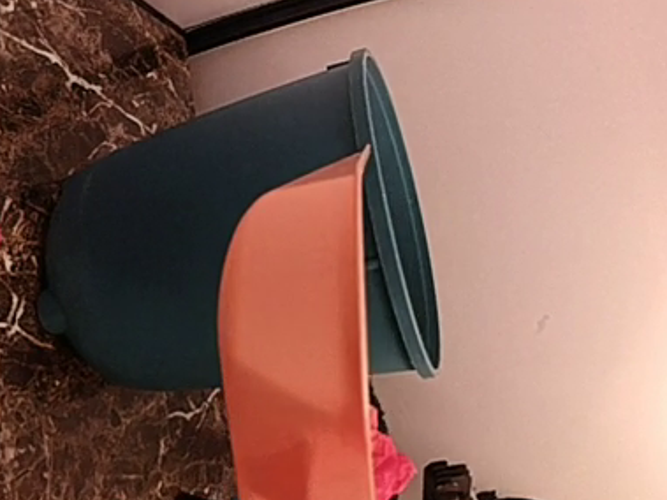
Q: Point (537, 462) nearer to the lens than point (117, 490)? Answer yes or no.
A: No
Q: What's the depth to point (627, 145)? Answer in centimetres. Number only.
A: 73.2
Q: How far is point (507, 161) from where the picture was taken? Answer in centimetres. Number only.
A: 77.1
